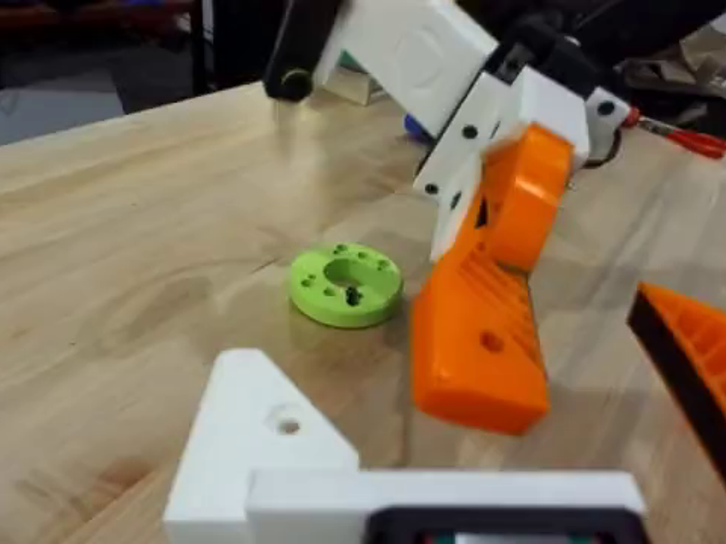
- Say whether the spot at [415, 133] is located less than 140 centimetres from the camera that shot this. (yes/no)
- yes
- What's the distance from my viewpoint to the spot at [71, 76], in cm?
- It's roughly 152.4 centimetres from the lens.
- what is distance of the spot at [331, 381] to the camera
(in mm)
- 367 millimetres.
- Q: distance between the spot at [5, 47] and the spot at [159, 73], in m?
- Close to 1.101 metres.
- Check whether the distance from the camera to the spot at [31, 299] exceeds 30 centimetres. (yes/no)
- yes
